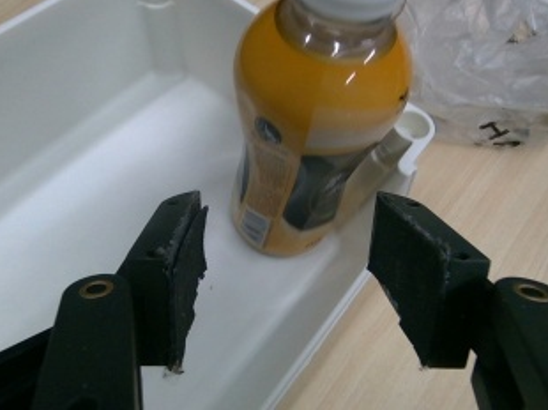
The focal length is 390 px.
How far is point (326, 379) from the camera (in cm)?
19.9
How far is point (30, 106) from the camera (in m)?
0.219
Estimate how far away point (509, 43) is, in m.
0.213
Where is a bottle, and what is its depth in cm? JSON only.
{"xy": [317, 119], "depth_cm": 11.1}
